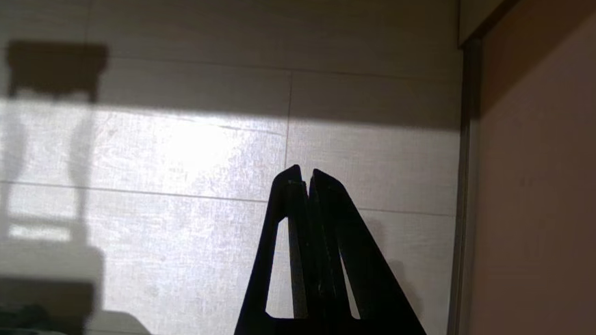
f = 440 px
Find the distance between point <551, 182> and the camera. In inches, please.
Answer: 17.8 in
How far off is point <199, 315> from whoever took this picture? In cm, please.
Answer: 59.4 cm
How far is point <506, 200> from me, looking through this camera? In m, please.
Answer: 0.530 m
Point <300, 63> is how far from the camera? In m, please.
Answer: 0.661 m
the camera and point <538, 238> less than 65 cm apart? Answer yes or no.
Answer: Yes
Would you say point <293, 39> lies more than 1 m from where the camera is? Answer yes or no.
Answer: No
